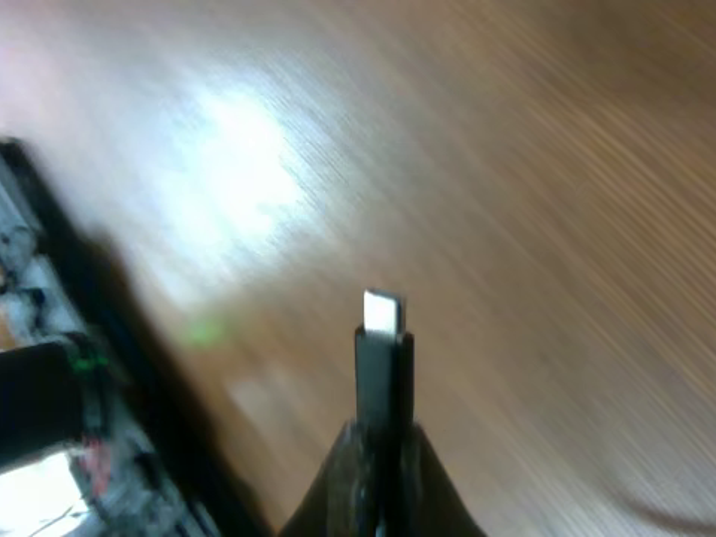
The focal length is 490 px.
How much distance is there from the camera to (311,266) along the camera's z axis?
0.726 ft

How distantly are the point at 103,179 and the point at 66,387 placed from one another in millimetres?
123

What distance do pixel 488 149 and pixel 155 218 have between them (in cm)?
19.7

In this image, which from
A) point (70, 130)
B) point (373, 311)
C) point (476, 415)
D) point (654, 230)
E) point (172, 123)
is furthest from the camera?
point (70, 130)

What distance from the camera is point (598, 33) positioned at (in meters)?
0.14

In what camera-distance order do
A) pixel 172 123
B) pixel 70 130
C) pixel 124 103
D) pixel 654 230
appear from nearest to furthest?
pixel 654 230 < pixel 172 123 < pixel 124 103 < pixel 70 130

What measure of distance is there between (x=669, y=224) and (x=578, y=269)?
1.18 inches

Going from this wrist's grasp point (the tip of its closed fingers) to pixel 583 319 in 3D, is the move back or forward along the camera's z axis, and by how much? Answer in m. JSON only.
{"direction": "forward", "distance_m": 0.063}

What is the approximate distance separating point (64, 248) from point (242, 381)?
165 millimetres

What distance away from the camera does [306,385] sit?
0.761 ft

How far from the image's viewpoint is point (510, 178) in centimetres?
16.6

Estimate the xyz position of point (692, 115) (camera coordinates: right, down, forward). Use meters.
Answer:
(0.098, -0.045, 0.133)

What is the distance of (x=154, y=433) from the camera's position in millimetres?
274

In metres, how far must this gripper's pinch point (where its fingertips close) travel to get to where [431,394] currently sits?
0.10

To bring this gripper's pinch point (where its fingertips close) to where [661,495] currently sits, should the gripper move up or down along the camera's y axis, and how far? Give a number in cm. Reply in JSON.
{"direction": "down", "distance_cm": 4.0}

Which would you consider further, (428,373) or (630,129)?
(428,373)

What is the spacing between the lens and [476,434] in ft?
0.61

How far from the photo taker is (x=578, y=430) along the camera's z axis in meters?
0.16

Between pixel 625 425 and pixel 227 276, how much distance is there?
0.626 ft

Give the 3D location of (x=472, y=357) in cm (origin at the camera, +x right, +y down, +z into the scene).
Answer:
(4.4, 3.4, 18.2)

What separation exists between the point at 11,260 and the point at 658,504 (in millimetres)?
382

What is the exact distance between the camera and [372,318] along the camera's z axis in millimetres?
88

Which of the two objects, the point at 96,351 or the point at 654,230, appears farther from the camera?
the point at 96,351

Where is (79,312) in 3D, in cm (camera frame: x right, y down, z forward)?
(-16.8, 2.7, 30.5)

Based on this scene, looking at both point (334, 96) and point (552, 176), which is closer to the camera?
point (552, 176)

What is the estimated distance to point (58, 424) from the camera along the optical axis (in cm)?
26.9

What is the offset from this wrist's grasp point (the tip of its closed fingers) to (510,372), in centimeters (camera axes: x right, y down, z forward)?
(5.0, 0.3, 7.9)
